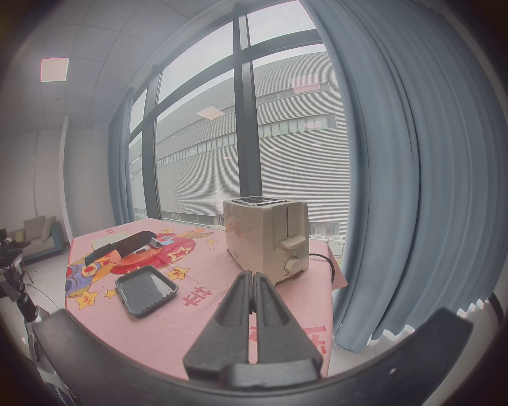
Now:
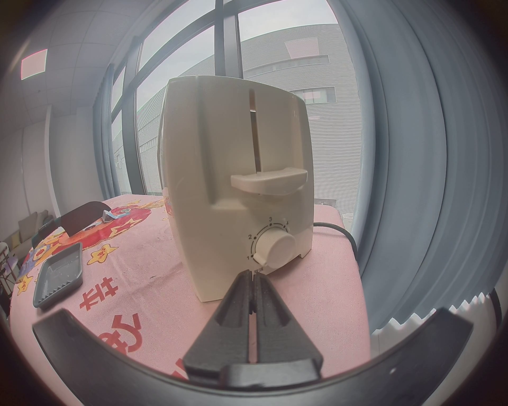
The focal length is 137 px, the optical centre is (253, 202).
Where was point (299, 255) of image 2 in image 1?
[302, 269]
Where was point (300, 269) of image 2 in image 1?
[302, 276]
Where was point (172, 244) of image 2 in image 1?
[231, 266]
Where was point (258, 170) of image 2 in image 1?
[288, 238]
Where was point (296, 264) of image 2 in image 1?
[300, 275]
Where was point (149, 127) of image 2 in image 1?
[169, 156]
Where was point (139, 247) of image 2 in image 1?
[208, 268]
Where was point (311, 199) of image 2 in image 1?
[307, 245]
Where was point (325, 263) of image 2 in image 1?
[314, 273]
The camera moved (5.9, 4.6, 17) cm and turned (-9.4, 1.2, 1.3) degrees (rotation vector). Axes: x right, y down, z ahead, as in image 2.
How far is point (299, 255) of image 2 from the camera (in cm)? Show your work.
Same point in image 1: (302, 269)
Lens distortion: too large to triangulate
Estimated depth ≈ 13.8 cm
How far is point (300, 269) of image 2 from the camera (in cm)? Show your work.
Same point in image 1: (302, 276)
Lens distortion: too large to triangulate
Estimated depth ≈ 12.4 cm
